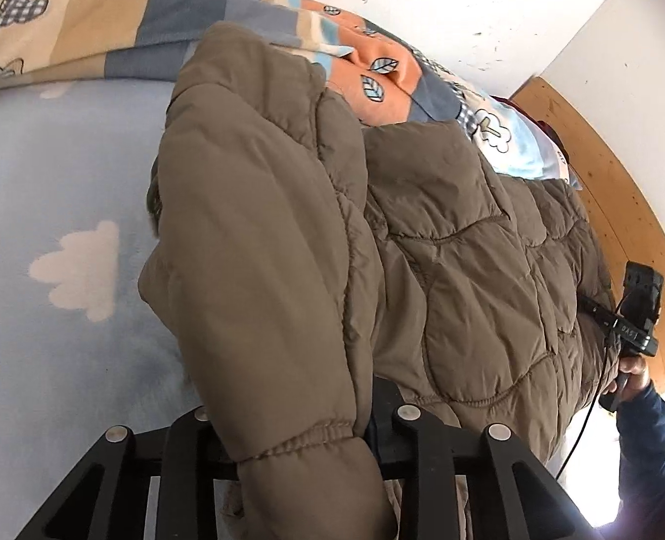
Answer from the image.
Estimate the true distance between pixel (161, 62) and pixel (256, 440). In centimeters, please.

42.5 cm

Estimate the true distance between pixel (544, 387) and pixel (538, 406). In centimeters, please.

1.5 cm

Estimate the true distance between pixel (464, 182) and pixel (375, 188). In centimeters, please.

6.6 cm

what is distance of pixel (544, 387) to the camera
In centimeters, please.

14.9 cm

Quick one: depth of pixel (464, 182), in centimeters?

18.7 cm

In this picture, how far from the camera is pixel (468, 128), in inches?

21.3 in

